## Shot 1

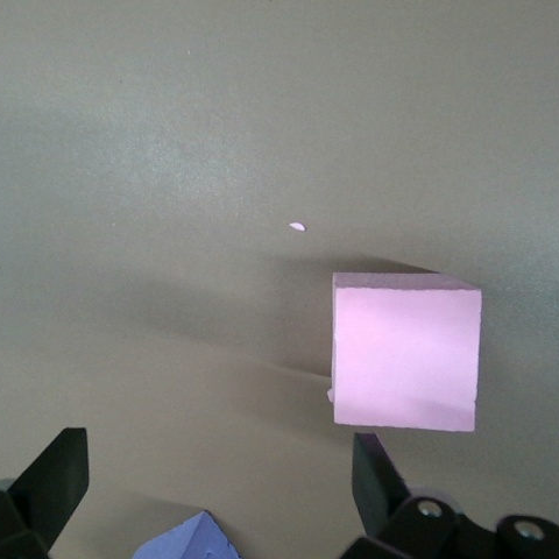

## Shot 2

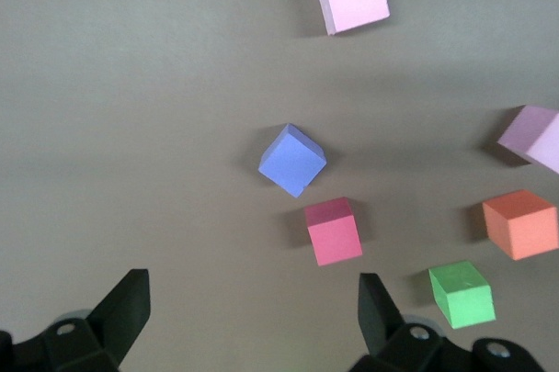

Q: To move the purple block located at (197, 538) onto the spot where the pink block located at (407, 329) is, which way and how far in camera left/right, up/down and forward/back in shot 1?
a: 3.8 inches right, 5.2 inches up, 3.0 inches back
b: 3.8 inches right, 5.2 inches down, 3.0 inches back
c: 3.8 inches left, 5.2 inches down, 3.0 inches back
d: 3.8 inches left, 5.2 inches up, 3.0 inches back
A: a
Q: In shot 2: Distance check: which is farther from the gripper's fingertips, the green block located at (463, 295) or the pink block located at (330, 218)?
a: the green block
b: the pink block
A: a
